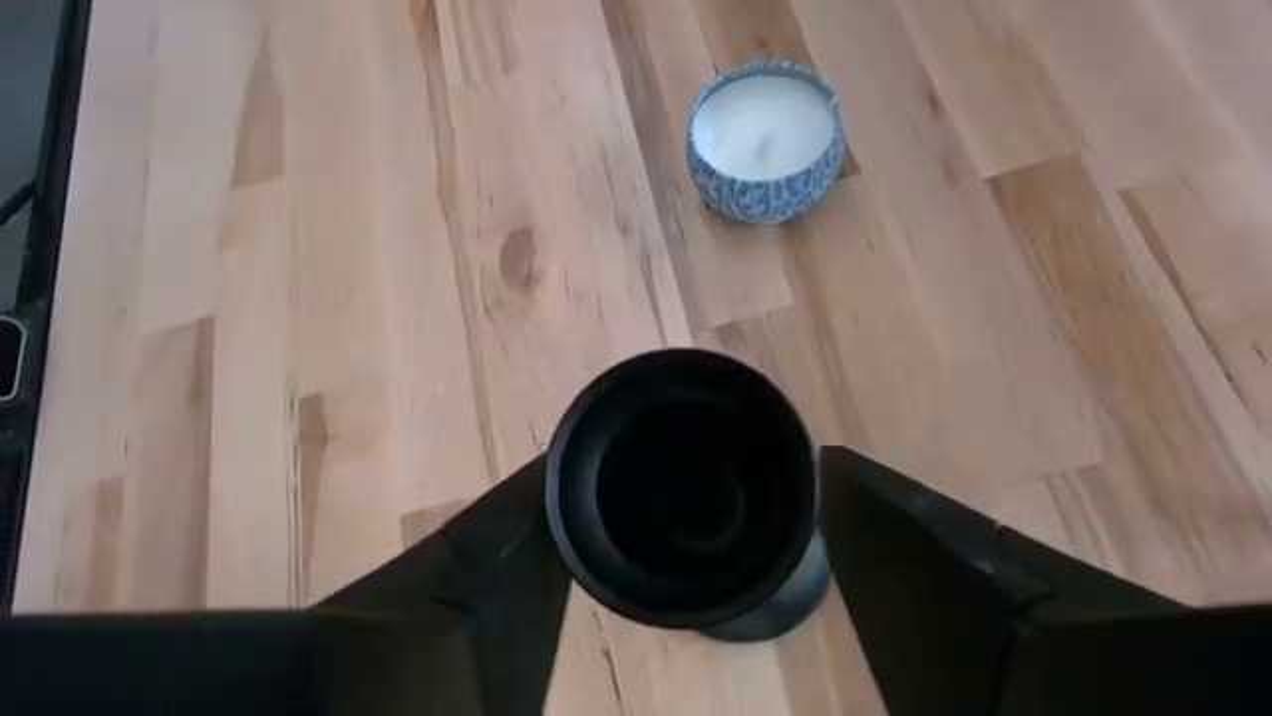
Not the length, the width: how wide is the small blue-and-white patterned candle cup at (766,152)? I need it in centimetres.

6.1 cm

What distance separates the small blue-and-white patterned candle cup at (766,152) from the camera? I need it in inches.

10.1 in

